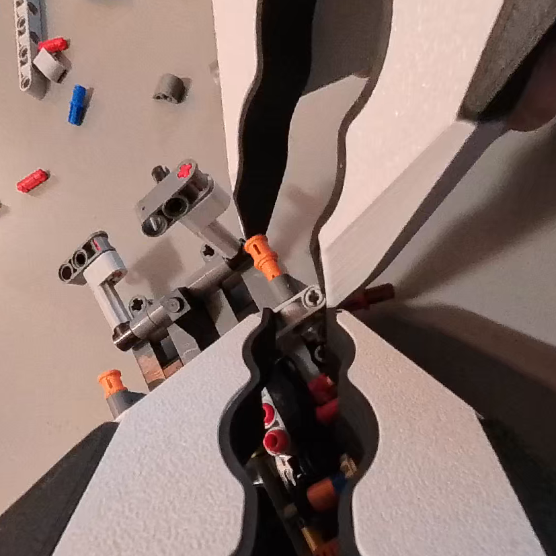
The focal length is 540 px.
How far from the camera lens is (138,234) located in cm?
22.2

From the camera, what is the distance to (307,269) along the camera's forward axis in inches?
7.16

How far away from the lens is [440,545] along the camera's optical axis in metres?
0.066

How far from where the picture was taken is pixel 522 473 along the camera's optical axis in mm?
78

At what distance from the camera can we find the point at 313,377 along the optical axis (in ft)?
0.481

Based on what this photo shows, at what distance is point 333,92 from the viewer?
0.196 metres

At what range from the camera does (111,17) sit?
0.858 ft

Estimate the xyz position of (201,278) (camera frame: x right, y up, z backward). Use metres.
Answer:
(-0.024, -0.002, -0.177)

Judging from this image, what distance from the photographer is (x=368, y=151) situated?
113 mm

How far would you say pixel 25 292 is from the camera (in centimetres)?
24.5
